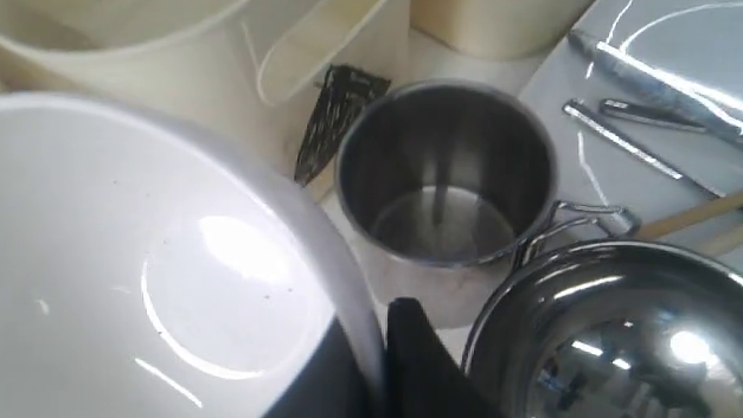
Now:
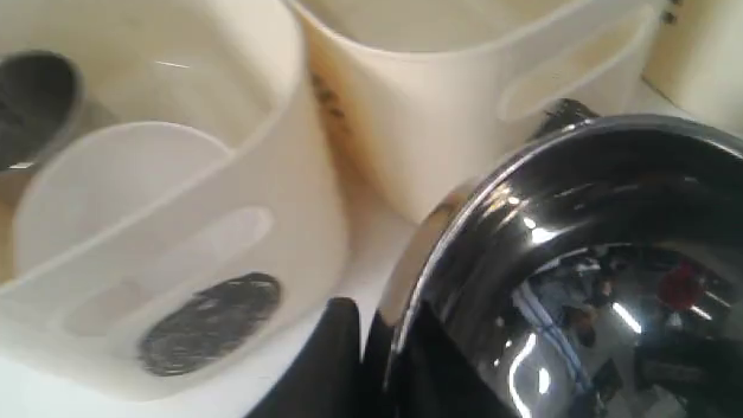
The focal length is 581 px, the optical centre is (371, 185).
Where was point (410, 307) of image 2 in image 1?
moved
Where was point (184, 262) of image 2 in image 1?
out of view
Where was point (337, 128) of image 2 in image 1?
hidden
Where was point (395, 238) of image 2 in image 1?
hidden
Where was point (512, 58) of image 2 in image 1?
[245, 29]
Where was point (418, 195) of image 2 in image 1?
hidden
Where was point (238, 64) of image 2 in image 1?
out of view
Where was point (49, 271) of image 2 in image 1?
out of view
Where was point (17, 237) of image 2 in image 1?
out of view
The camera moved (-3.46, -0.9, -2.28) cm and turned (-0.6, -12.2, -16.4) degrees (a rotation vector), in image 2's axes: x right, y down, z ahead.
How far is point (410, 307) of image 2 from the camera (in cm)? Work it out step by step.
Same point in image 1: it moved, so can't triangulate
Depth ≈ 10.1 cm
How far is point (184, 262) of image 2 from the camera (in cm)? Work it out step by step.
Same point in image 1: out of view, so can't triangulate
Depth ≈ 22.3 cm
